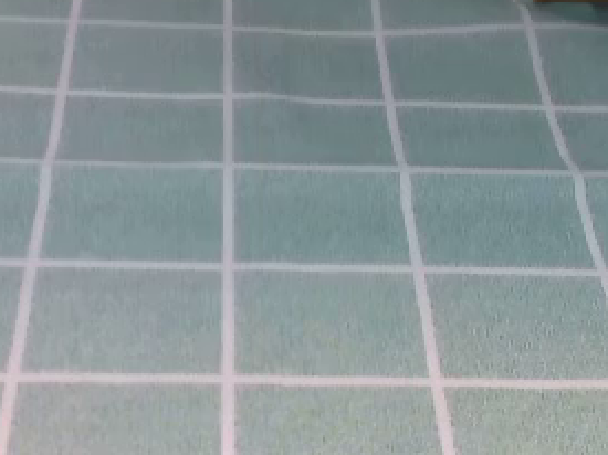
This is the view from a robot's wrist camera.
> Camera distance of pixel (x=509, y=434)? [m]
0.288 meters
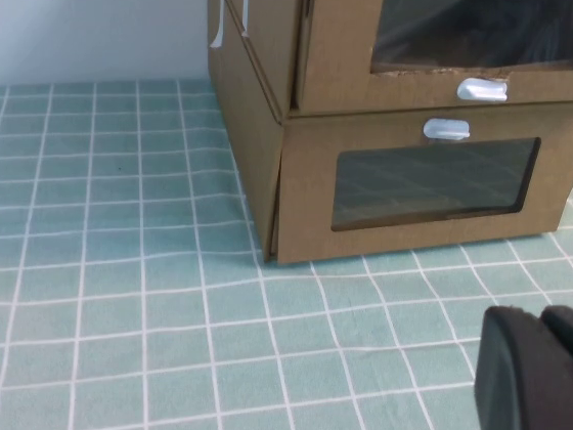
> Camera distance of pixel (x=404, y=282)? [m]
0.517 meters
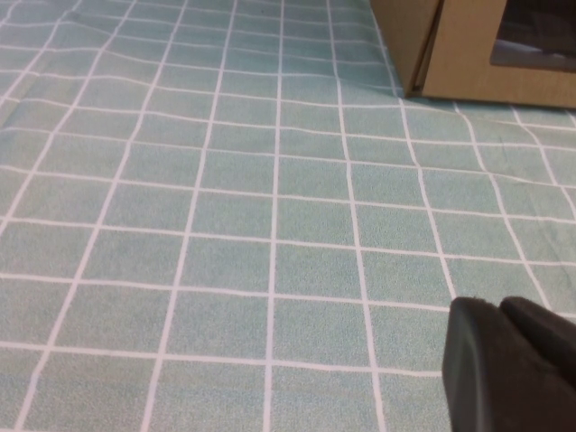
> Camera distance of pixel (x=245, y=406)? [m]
0.224 meters
